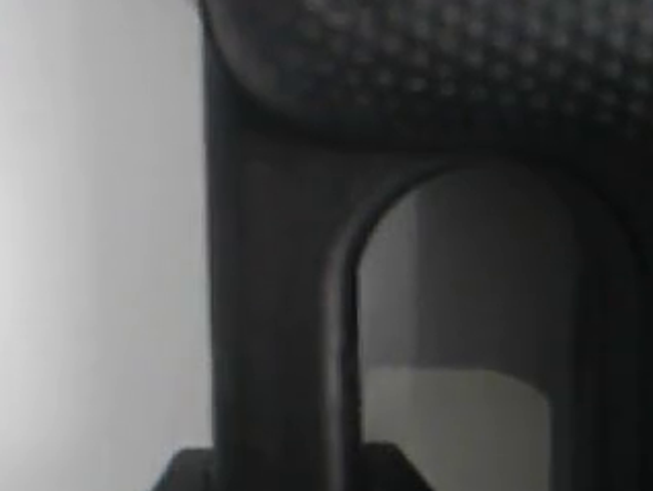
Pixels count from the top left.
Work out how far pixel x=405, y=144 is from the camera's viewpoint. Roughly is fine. about 8 cm
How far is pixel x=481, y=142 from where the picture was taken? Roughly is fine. about 8 cm
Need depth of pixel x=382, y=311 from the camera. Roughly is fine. about 13 cm
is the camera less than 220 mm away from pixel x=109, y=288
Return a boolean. true
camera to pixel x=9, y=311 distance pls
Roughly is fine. about 13 cm
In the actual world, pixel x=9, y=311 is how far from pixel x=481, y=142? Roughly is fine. about 8 cm
